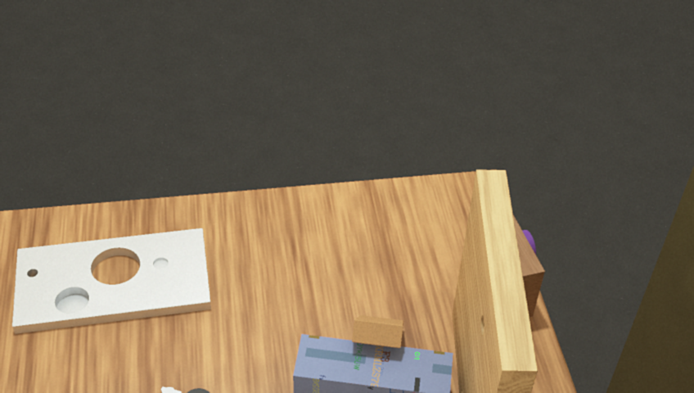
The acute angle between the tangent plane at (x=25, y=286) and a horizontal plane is 0 degrees.
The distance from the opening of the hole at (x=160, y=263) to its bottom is 0.003 meters.
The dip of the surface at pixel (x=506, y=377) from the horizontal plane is 90 degrees.
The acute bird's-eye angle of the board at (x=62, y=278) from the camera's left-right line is 10 degrees.
